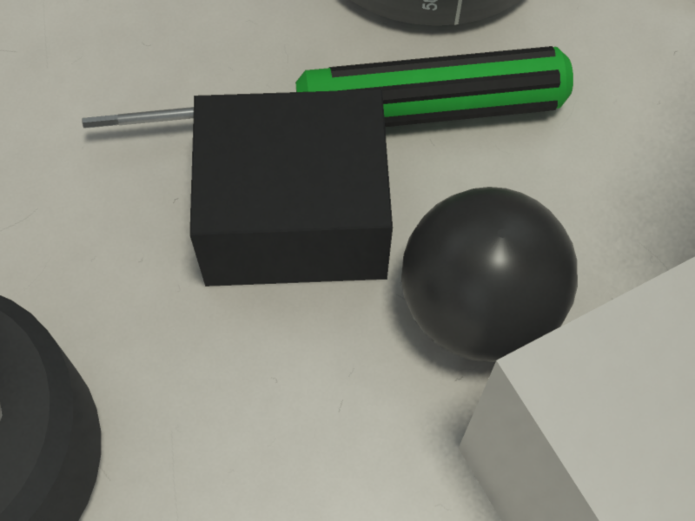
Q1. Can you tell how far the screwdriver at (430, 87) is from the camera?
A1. 26.0 cm.

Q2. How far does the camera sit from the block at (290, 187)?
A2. 23.1 cm.

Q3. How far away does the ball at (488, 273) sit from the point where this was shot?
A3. 21.0 cm.

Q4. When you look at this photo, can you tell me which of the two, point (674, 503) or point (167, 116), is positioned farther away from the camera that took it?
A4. Point (167, 116).

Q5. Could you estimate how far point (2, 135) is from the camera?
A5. 27.3 cm.

